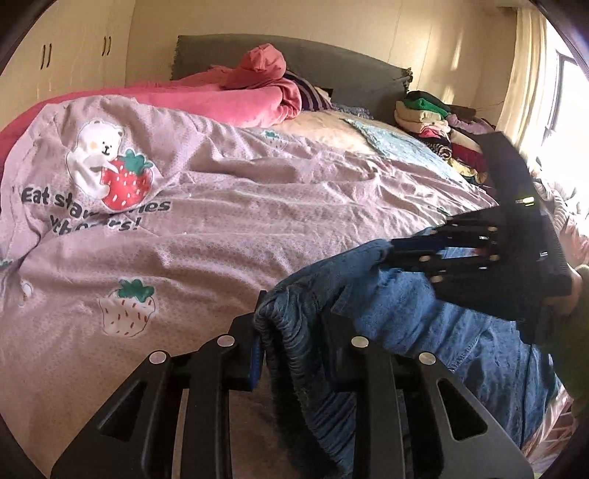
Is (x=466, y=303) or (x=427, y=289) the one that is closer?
(x=466, y=303)

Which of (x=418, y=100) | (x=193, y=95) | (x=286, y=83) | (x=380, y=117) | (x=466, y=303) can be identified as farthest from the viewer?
(x=380, y=117)

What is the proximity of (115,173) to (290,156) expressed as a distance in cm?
30.7

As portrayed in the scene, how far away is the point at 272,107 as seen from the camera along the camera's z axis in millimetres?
690

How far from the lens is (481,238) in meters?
0.147

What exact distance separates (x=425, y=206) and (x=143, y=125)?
0.519 metres

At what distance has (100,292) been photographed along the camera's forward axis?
5.77 inches

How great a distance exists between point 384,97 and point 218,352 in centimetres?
221.4

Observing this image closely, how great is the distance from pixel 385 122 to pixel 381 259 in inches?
81.73

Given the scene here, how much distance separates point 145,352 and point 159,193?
0.212m

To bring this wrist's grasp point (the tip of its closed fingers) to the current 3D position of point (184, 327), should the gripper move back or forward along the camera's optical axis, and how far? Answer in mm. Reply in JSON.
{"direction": "forward", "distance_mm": 23}

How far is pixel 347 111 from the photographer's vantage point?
1.567 metres

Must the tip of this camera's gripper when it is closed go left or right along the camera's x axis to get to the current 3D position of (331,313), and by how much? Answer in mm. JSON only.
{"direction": "right", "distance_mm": 19}

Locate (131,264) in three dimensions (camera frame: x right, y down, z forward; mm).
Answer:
(-151, 20, 175)

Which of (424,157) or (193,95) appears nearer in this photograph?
(193,95)

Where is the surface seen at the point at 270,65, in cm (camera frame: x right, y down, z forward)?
(-10.2, -81.3, 80.2)

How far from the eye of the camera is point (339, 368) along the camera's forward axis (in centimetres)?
6.7

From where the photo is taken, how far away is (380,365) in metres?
0.063

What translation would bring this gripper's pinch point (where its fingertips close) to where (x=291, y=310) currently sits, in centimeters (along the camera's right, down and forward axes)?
(0.0, -0.5, -3.3)

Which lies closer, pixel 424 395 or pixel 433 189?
pixel 424 395

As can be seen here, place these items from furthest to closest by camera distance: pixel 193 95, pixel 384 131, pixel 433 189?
pixel 384 131 > pixel 433 189 > pixel 193 95

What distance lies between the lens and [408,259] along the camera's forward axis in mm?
176

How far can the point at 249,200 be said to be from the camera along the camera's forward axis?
0.273 metres

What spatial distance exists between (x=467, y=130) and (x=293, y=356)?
2.125m

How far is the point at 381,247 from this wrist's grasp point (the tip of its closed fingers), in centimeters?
10.1

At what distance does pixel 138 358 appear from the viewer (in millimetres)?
115

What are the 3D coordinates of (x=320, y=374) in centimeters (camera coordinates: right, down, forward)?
(1.3, 6.2, 9.3)
